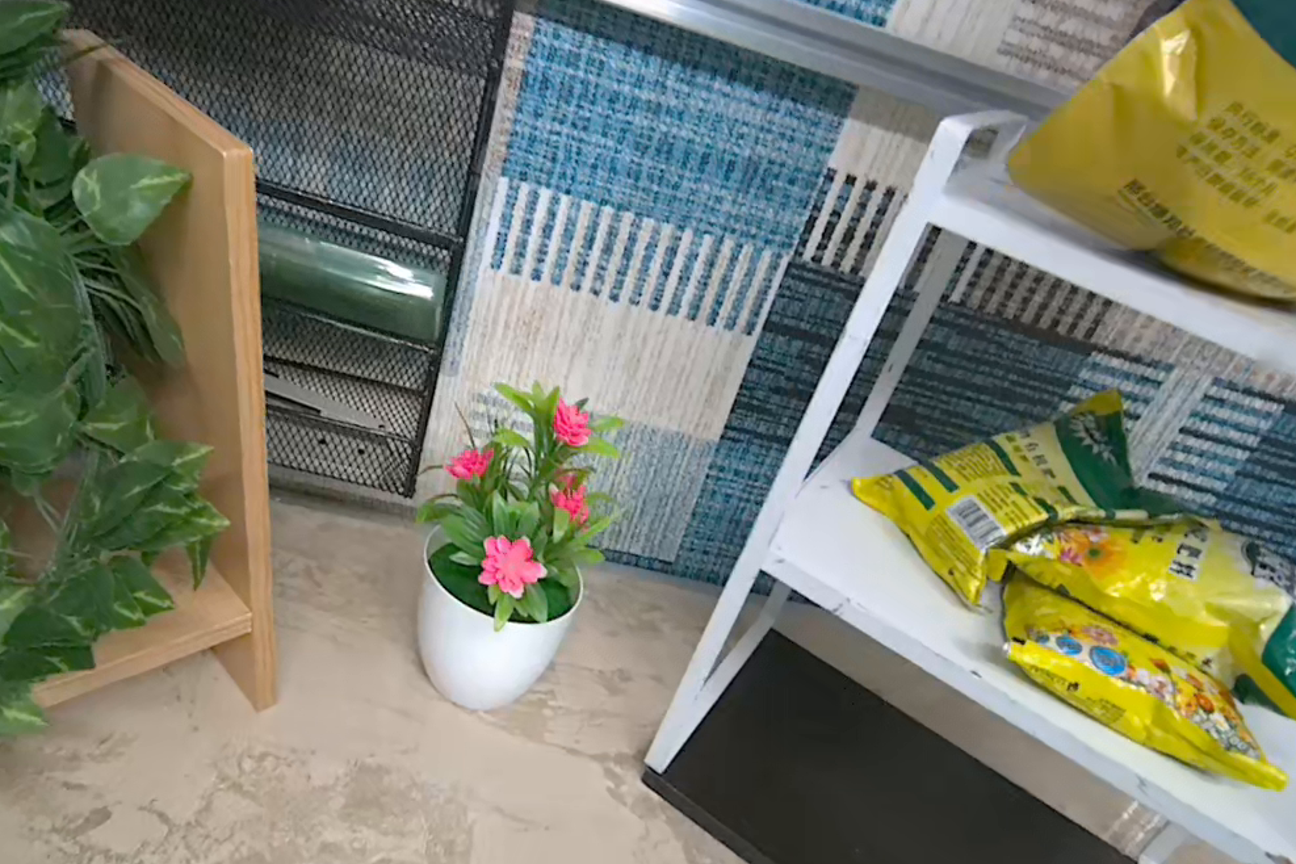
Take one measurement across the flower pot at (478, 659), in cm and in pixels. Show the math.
True size ≈ 8.3 cm
Opposite edges: (420, 621), (553, 657)
Size in pixels = √((553 − 420)² + (657 − 621)²) = 138 px
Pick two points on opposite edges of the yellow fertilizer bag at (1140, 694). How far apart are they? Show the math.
True size ≈ 4.2 cm
Opposite edges: (1121, 732), (1165, 647)
Size in pixels = √((1165 − 1121)² + (732 − 647)²) = 96 px
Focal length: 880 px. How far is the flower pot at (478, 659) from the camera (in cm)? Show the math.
Depth = focal length × true size ÷ size in pixels = 880 × 8.3 ÷ 138 = 52.9 cm
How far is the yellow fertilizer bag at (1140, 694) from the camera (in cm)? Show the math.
Depth = focal length × true size ÷ size in pixels = 880 × 4.2 ÷ 96 = 38.5 cm
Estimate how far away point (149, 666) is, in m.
0.43
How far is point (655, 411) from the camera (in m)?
0.69
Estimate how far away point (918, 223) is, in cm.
35.4
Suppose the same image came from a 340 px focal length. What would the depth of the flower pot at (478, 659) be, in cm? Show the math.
Depth = focal length × true size ÷ size in pixels = 340 × 8.3 ÷ 138 = 20.4 cm
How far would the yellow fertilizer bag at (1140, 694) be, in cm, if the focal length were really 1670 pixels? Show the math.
Depth = focal length × true size ÷ size in pixels = 1670 × 4.2 ÷ 96 = 73.1 cm
